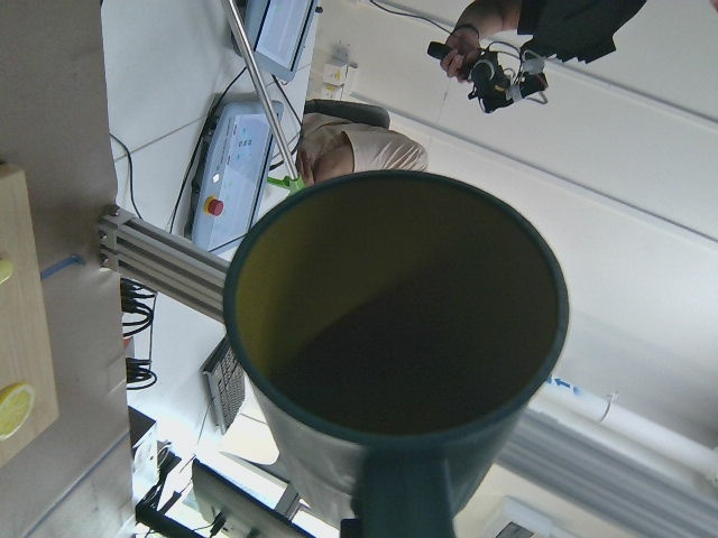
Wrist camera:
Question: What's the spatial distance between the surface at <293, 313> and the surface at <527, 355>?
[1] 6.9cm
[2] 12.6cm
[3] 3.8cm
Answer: 1

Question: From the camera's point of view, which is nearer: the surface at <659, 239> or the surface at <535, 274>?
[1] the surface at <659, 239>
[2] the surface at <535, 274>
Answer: 2

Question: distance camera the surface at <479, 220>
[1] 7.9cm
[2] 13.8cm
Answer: 2

